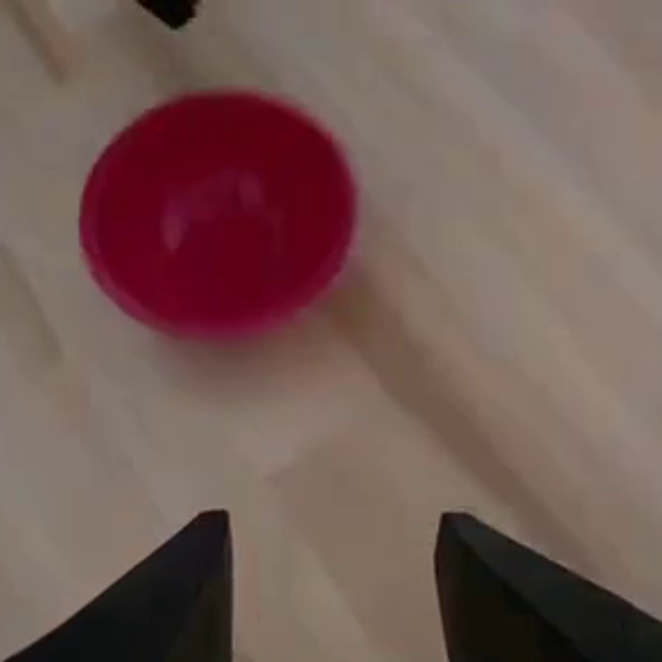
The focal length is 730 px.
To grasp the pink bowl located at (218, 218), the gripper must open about 11.8 centimetres.
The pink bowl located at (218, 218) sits 35.8 centimetres from the camera.
